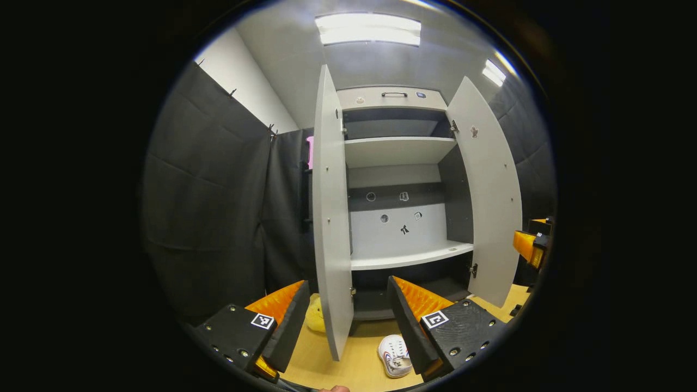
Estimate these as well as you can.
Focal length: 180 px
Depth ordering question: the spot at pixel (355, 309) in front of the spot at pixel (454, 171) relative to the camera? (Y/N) Y
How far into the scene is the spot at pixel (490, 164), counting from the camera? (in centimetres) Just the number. 37.4
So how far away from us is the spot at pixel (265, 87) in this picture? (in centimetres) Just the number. 163.2
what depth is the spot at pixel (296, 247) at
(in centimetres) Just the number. 113.8
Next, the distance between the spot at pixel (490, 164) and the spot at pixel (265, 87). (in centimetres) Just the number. 248.5
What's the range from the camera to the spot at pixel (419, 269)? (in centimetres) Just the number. 64.4
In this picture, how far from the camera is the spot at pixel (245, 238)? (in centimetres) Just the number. 104.0
